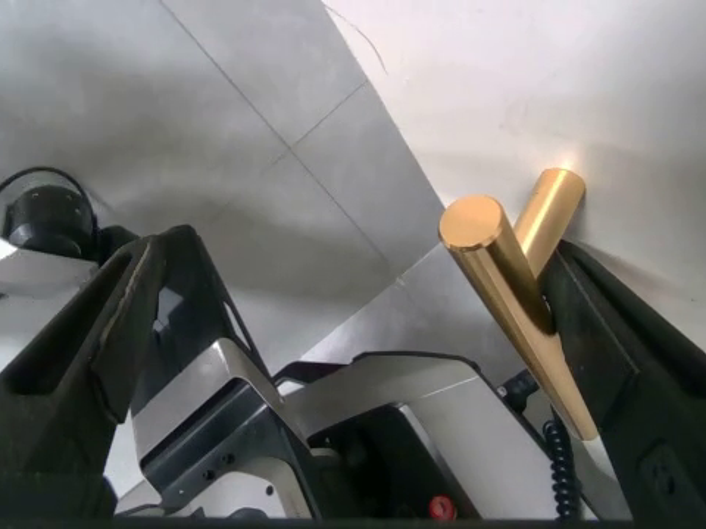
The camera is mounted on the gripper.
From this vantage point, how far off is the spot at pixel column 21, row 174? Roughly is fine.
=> 23 inches
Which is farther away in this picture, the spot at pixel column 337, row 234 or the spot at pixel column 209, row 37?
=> the spot at pixel column 337, row 234
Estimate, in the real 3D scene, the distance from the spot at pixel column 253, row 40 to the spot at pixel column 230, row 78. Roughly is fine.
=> 2 inches
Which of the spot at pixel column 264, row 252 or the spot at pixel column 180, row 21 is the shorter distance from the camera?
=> the spot at pixel column 180, row 21
